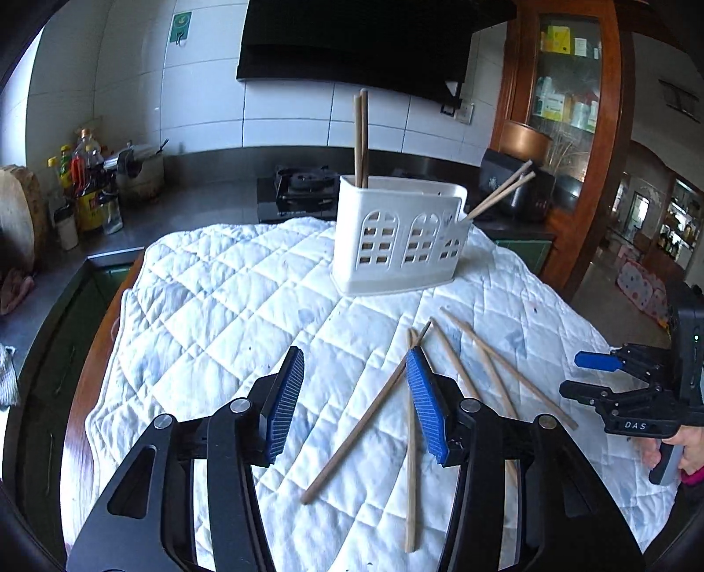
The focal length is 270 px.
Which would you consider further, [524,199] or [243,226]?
[524,199]

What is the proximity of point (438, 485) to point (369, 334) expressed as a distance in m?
0.178

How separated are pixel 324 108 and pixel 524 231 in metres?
0.864

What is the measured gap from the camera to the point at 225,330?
274mm

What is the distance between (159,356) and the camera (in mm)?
226

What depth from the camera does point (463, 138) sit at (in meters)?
1.100

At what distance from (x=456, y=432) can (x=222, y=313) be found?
29.7cm

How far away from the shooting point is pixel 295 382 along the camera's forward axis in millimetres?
99

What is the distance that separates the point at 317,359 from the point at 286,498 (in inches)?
5.55

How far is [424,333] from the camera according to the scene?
1.006 ft

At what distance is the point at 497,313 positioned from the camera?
36.0 cm

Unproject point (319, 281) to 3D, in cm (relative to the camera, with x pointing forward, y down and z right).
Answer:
(37.1, -0.5, -4.9)

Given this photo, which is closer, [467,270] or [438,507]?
[438,507]

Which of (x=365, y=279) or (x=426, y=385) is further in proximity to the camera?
(x=365, y=279)

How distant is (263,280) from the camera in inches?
14.15

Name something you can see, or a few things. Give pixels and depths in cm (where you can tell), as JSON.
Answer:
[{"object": "gas stove", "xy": [304, 185], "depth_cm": 72.7}, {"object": "quilted white cloth", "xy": [211, 299], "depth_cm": 31.2}, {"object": "wooden glass-door cabinet", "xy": [568, 110]}, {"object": "white plastic utensil holder", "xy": [398, 247], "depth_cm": 33.0}]

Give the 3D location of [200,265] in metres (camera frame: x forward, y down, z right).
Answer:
(0.370, -0.030, -0.238)

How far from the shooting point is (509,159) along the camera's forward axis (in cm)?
82.7
